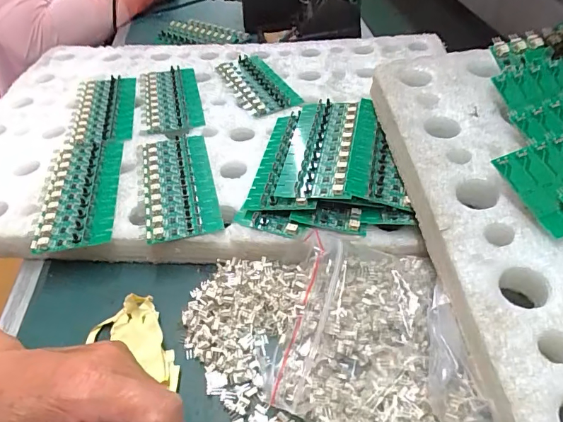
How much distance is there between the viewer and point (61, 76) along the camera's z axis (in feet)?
1.789

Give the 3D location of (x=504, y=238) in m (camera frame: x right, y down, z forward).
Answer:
(0.136, 0.017, 0.253)

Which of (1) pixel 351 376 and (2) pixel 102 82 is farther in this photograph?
(2) pixel 102 82

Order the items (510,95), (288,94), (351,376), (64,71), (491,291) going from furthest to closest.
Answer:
1. (64,71)
2. (288,94)
3. (510,95)
4. (351,376)
5. (491,291)

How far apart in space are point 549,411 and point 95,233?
1.066 feet

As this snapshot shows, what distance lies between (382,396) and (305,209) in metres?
0.145

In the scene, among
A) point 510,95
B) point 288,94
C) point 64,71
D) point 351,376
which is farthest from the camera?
point 64,71

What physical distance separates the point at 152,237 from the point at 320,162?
15.2 cm

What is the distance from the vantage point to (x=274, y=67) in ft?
1.803

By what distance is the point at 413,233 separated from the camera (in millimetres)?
322

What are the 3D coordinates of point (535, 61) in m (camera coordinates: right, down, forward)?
(0.203, -0.120, 0.330)

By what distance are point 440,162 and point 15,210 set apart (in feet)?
1.182

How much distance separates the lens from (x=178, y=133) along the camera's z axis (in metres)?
0.431

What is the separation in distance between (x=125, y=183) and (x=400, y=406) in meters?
0.295

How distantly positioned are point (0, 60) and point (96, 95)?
474 millimetres

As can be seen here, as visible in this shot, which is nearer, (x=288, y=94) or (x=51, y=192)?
(x=51, y=192)

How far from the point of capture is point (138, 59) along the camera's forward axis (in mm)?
566

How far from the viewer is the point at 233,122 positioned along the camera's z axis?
0.453m

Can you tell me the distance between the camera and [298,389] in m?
0.274

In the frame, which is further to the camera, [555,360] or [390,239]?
[390,239]

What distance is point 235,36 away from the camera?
25.67 inches

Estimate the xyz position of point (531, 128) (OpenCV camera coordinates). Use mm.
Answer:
(175, -58, 290)

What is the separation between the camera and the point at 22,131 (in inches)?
18.07
